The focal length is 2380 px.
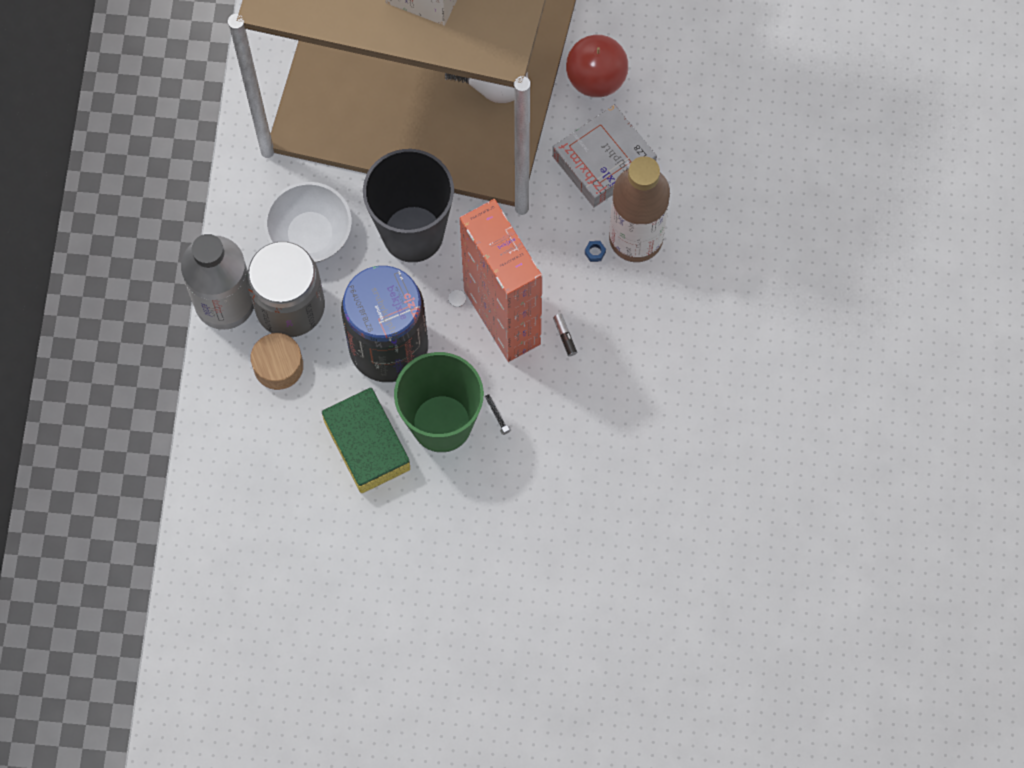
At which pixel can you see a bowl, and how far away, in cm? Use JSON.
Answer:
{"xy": [309, 219], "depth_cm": 243.2}

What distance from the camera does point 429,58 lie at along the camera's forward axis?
7.130ft

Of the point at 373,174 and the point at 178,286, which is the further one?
the point at 178,286

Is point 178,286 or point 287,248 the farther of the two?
point 178,286

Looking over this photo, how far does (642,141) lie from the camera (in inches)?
95.82

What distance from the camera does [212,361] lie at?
2388 mm

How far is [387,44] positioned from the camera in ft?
7.146

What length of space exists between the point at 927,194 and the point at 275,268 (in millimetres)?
675

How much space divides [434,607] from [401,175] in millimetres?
433

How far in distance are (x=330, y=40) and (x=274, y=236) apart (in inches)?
11.59

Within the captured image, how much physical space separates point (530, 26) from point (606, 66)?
0.258 meters

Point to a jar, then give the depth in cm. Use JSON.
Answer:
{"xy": [285, 289], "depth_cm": 230.9}

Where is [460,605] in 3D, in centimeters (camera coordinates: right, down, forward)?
(-5.0, 21.5, 230.6)

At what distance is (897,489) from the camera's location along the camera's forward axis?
2.342 meters

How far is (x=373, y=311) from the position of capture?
2.264 m

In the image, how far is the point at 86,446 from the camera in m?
3.102

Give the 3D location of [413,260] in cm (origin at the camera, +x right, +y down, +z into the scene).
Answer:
(-10.0, -12.5, 241.3)

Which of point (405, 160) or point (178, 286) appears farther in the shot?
point (178, 286)

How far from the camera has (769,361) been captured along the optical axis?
238.6 cm
